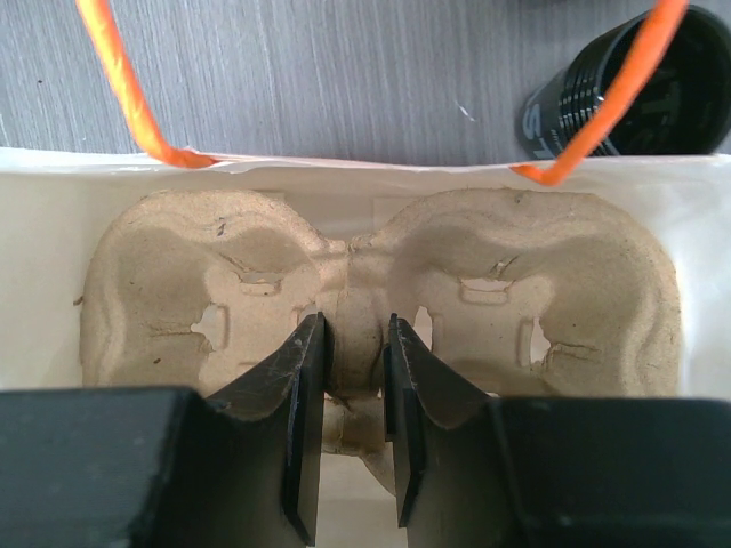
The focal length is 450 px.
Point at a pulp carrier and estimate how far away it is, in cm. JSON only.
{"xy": [229, 274], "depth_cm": 18.3}
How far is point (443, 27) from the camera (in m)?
0.345
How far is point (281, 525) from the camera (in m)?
0.072
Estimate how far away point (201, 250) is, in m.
0.167
